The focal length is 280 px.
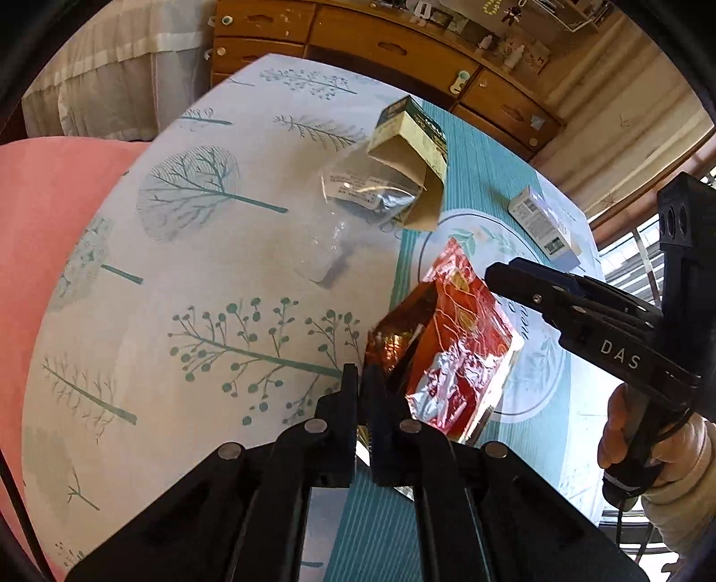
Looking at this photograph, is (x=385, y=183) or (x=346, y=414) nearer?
(x=346, y=414)

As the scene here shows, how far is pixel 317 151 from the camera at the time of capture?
21.4 centimetres

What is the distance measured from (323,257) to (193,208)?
101mm

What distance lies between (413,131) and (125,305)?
215 millimetres

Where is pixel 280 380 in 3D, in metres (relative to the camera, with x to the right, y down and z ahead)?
(-0.043, 0.043, 0.146)

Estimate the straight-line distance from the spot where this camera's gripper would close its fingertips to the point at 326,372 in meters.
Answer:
0.031

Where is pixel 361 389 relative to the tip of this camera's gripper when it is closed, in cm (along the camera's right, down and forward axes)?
(0.2, 0.1, -2.1)

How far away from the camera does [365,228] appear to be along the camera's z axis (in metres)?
0.199

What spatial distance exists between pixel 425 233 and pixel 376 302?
0.081 metres

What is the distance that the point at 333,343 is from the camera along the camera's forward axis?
16.3 centimetres

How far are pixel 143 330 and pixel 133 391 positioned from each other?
37mm

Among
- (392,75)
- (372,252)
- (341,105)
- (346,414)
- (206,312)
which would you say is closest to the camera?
(346,414)

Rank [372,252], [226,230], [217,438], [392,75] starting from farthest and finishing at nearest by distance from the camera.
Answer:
[392,75] → [372,252] → [226,230] → [217,438]

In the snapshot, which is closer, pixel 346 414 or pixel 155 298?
pixel 346 414

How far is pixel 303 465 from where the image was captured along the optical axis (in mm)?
61

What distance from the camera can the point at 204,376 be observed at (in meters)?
0.133

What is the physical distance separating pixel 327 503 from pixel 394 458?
0.096 m

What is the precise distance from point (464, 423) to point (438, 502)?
4.07 inches

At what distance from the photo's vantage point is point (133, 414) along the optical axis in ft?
0.357

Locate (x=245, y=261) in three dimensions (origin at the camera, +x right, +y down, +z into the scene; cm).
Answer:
(-7.0, -2.6, 16.3)

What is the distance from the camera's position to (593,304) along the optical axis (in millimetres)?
96

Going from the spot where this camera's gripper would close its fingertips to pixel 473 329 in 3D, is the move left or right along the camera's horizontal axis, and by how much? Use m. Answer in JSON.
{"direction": "right", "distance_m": 0.069}

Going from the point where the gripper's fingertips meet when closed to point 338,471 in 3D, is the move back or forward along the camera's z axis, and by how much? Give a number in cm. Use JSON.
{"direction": "back", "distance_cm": 6.5}

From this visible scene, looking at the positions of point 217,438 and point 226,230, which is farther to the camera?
point 226,230

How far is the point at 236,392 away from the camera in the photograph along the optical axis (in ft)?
0.446

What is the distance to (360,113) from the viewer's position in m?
0.256

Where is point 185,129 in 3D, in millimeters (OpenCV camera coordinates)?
(-161, -163, 183)
